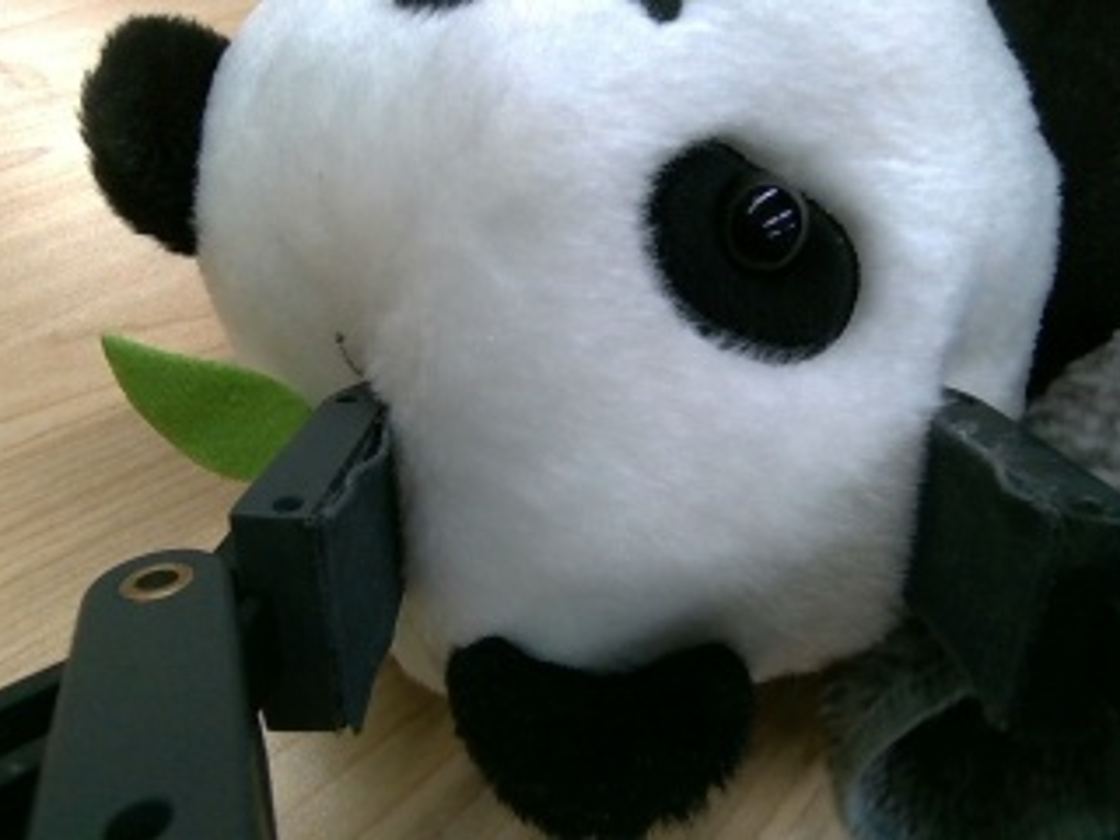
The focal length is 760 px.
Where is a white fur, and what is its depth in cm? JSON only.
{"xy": [663, 481], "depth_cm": 7.4}
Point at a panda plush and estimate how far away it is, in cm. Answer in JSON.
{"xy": [656, 229], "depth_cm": 7.1}
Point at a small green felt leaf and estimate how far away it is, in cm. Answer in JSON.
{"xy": [218, 411], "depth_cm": 10.9}
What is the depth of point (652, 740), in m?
0.075
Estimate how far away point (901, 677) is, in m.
0.088
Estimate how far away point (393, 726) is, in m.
0.130
